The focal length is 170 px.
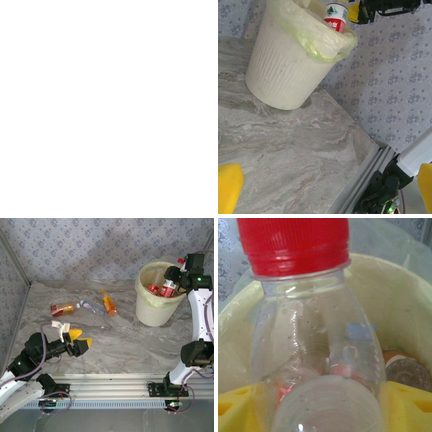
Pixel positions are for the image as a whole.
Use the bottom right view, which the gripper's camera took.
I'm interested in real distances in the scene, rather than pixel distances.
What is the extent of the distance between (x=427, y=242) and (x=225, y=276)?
1.663 ft

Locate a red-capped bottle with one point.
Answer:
(316,351)

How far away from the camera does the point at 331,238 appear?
65 millimetres

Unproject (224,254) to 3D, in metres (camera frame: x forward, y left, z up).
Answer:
(0.347, 0.205, 0.144)

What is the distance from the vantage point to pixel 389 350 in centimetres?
23.8

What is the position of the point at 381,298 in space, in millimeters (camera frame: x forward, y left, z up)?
(207, -67, 31)

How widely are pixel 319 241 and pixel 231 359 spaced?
0.652 feet

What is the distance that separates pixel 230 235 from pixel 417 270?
333 millimetres

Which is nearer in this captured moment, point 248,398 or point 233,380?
point 248,398

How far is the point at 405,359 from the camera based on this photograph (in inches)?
8.41

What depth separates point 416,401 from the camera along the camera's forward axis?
0.070 meters

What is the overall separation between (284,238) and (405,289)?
13.3 cm

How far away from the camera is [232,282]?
0.412 m

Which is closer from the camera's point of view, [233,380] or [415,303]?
[415,303]

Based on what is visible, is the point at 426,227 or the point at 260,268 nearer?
the point at 260,268

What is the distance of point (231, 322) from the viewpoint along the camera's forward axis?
203 mm

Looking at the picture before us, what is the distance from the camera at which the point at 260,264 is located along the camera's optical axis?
67 millimetres

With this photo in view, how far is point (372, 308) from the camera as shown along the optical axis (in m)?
0.243
